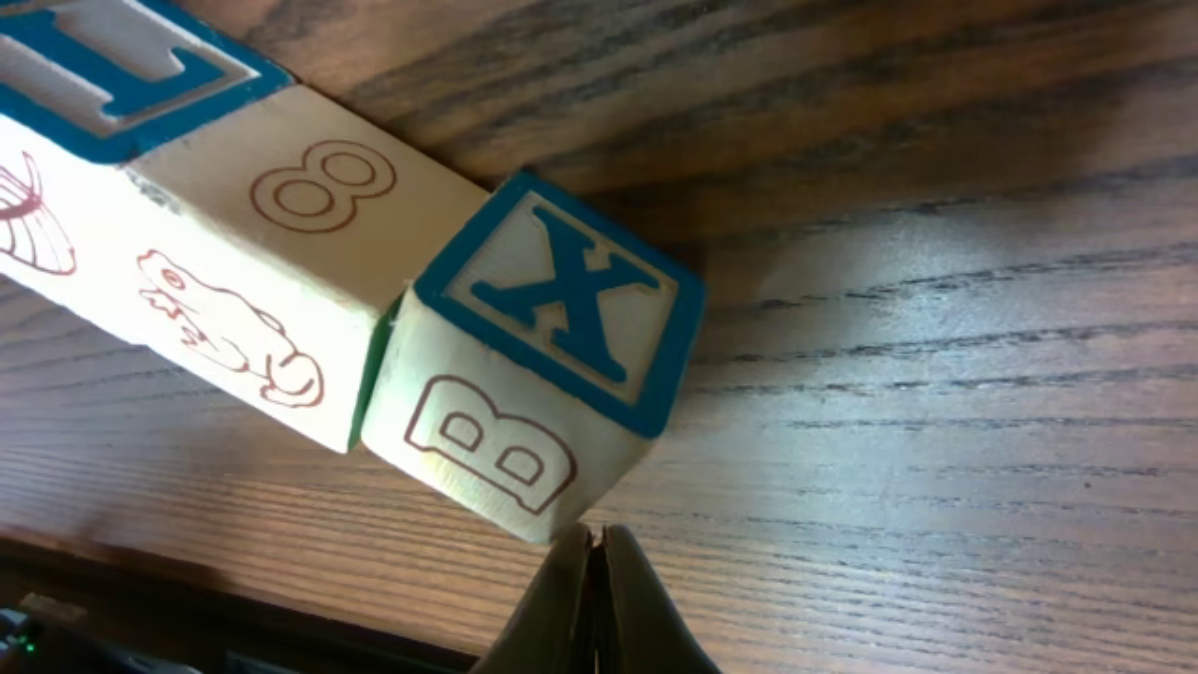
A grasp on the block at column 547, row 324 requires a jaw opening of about 30 millimeters.
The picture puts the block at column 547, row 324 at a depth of 68 millimeters.
